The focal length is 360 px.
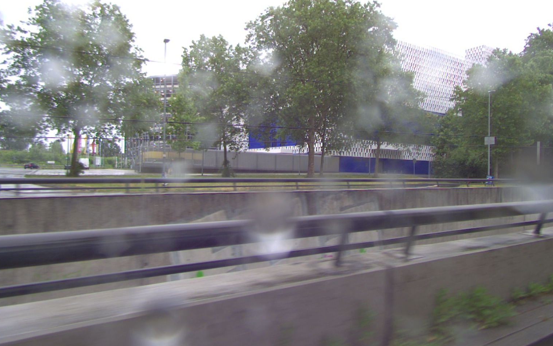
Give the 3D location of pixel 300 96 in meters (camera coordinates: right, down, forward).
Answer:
(2.23, -6.91, 33.77)

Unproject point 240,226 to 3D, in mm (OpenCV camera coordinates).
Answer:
(-1105, 1575, 10968)

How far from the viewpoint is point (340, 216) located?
13196 mm

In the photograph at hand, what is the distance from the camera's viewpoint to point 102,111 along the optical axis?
93.1ft

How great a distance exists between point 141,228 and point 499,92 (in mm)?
46902

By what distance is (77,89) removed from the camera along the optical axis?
31496mm

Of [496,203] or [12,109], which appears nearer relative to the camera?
[496,203]

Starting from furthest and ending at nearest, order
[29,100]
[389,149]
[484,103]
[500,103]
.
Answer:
1. [389,149]
2. [484,103]
3. [500,103]
4. [29,100]

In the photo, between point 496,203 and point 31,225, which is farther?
point 496,203

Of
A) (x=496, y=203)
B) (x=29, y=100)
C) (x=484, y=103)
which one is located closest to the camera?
(x=496, y=203)

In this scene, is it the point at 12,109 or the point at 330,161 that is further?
the point at 330,161

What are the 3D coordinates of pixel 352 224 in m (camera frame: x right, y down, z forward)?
(2.81, 1.84, 13.59)

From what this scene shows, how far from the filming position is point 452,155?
6021cm

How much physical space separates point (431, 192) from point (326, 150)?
127 ft

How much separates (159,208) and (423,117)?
49.1 meters

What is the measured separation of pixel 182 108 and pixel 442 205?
2277 cm

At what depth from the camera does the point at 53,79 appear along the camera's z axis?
86.8ft

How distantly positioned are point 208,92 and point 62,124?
14773 millimetres

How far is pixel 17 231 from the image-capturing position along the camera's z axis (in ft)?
25.4

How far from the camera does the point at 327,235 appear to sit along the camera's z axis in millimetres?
12877

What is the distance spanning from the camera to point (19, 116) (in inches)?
1102

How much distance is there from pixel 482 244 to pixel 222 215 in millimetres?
14724

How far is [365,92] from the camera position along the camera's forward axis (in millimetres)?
38797
